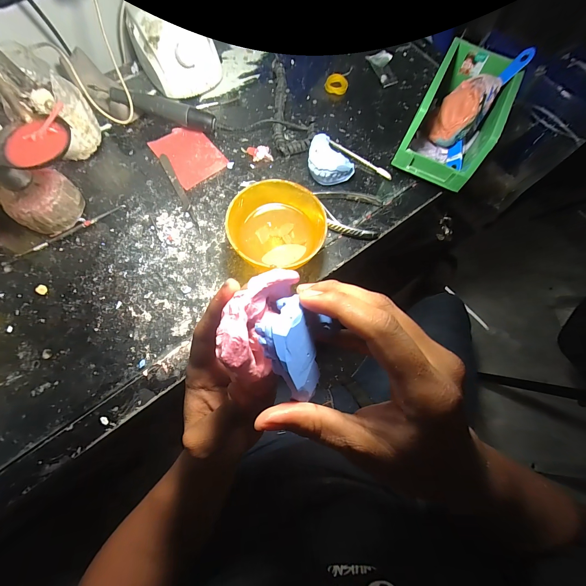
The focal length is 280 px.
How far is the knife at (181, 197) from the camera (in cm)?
38.7
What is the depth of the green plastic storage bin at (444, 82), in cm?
38.9
